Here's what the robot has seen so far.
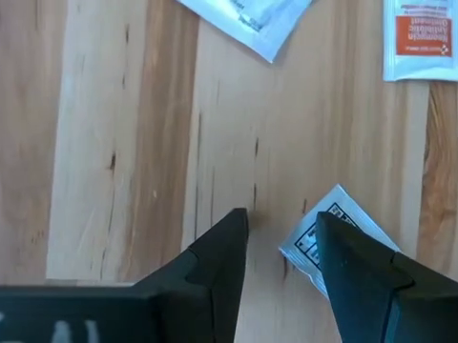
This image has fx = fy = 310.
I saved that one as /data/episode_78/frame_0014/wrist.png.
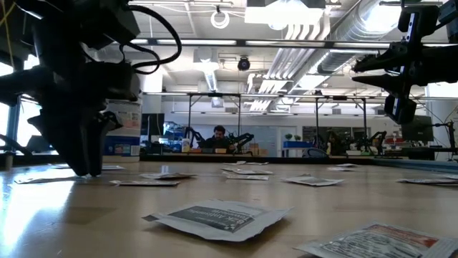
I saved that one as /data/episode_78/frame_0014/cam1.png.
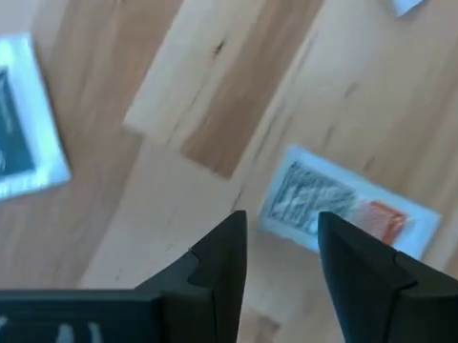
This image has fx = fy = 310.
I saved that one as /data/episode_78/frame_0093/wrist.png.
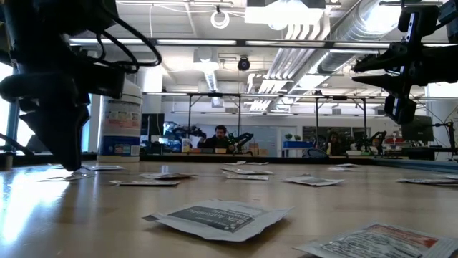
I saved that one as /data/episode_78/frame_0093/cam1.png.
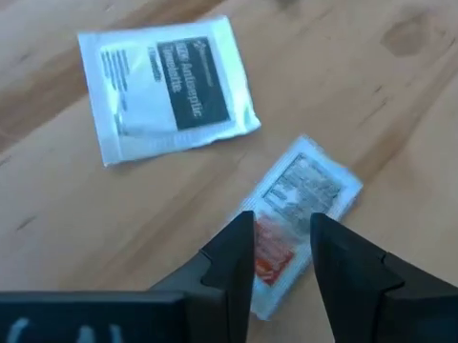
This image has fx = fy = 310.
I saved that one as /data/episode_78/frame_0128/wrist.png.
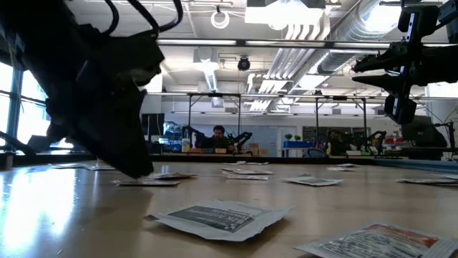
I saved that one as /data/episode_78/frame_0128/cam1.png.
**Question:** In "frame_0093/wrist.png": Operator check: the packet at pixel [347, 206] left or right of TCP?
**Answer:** right

